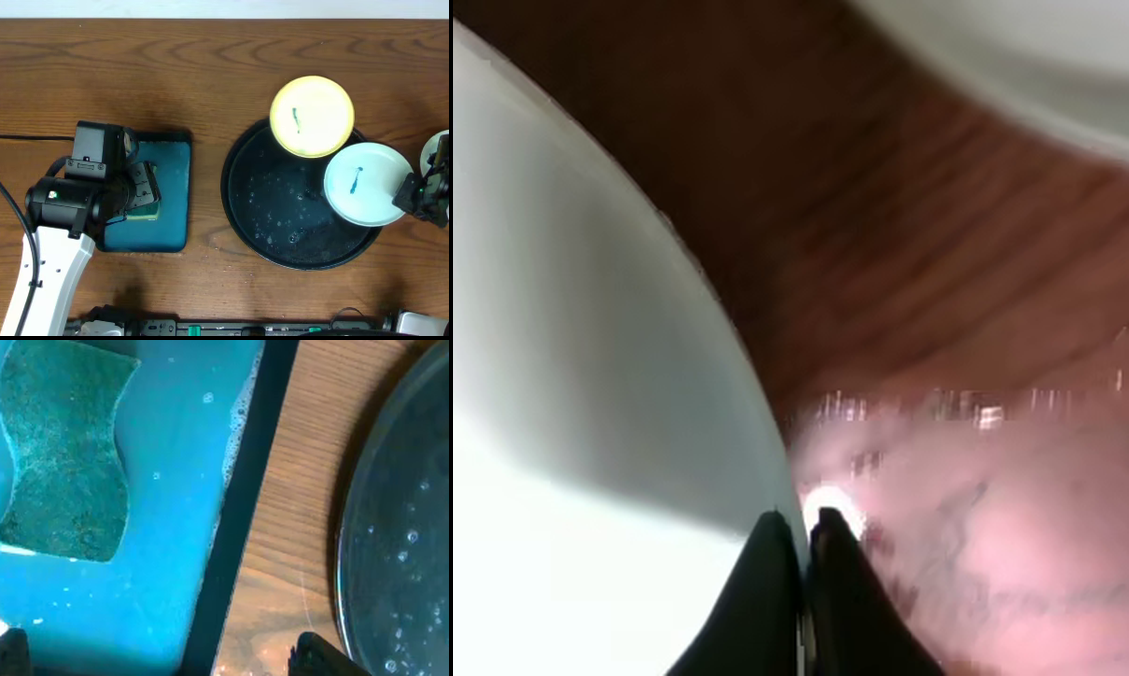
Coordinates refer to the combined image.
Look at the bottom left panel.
To line up with the green sponge at (66,448), the gripper must shift left.
To grasp the teal tray at (191,565), the jaws have to slide right.
The teal tray at (191,565) appears at a camera distance of 0.282 m.
